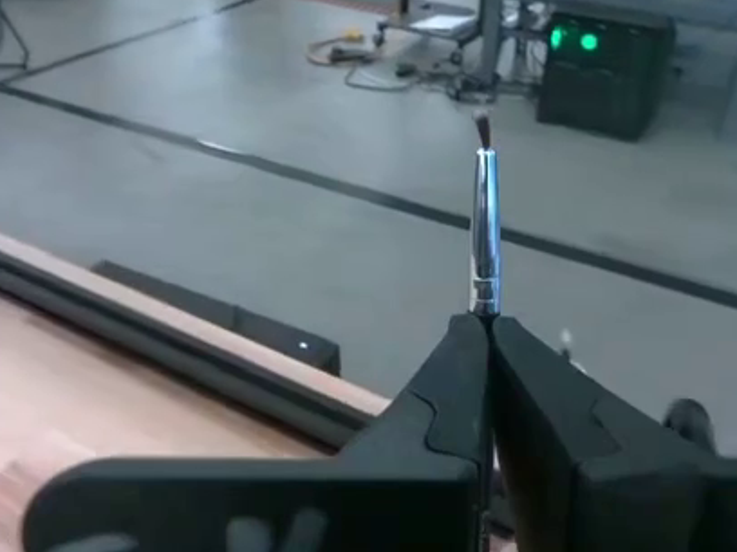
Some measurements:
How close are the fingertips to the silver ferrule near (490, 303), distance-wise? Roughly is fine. About 6 mm
